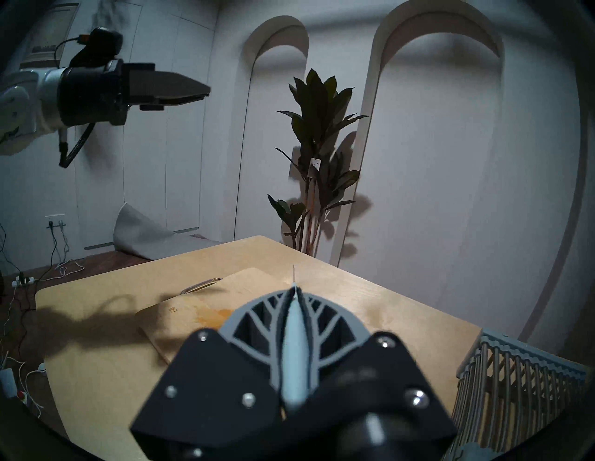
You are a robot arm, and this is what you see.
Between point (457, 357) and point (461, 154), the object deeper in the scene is point (461, 154).
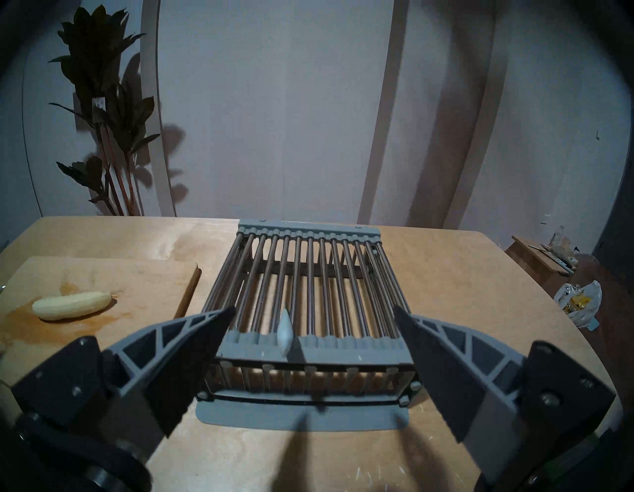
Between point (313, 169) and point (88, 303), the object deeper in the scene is point (313, 169).
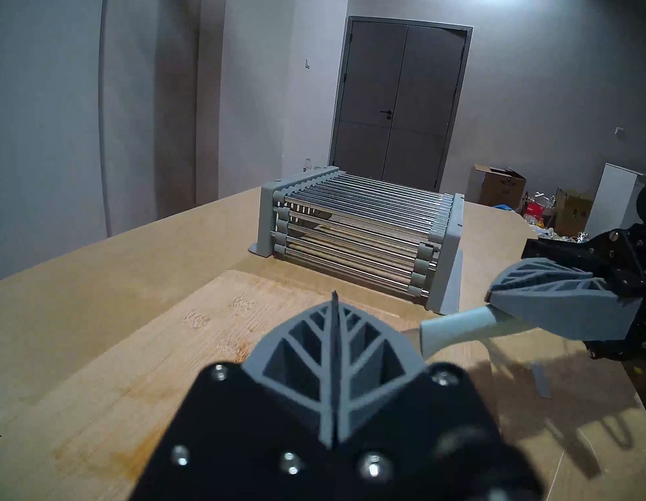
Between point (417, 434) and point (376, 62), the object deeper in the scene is point (376, 62).
